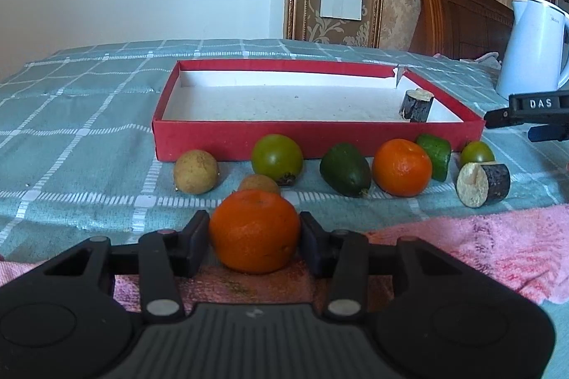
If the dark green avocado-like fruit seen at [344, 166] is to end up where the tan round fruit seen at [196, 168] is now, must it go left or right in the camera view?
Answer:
left
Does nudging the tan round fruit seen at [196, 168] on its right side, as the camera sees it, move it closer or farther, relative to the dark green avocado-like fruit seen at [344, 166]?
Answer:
farther
